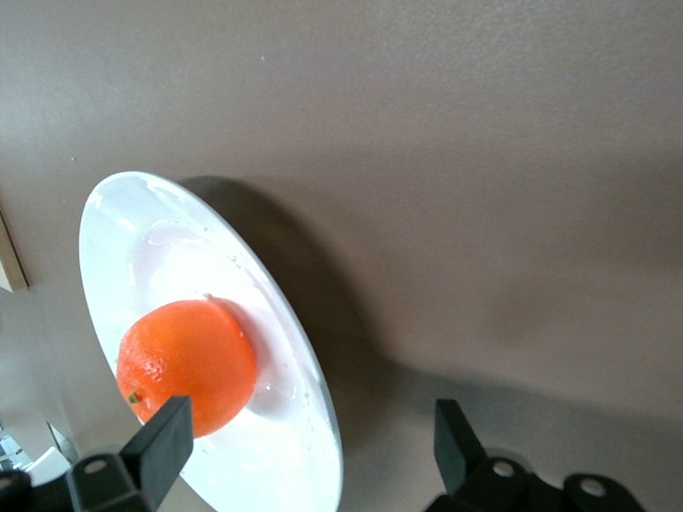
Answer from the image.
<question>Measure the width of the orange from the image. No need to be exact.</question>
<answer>3 inches</answer>
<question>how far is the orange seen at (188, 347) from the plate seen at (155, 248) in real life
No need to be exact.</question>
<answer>3 inches</answer>
